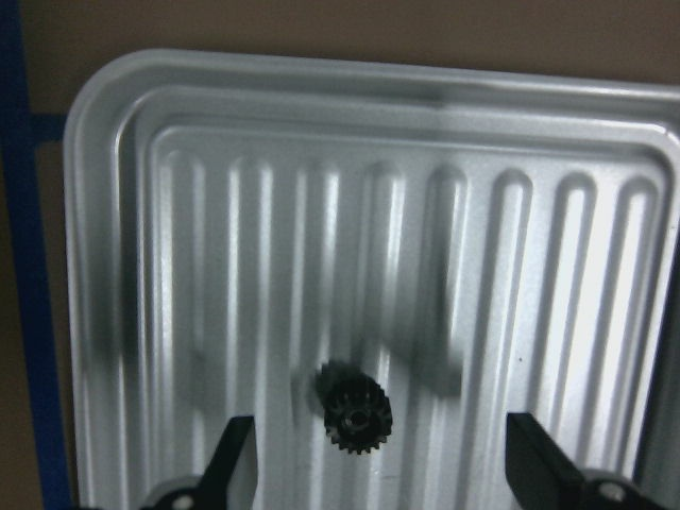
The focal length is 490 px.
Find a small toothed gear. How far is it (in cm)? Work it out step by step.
Location: (357, 417)
Edges: (348, 379), (366, 451)
Span in pixels = sqrt((366 - 348)**2 + (451 - 379)**2) = 74 px
Real span ~ 2.3 cm
Distance = focal length * real span / span in pixels = 490 * 2.3 / 74 = 15.2 cm
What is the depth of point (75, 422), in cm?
16.3
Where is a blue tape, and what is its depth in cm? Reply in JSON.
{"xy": [17, 140], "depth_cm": 14.7}
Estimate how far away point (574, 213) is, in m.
0.16
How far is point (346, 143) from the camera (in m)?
0.15
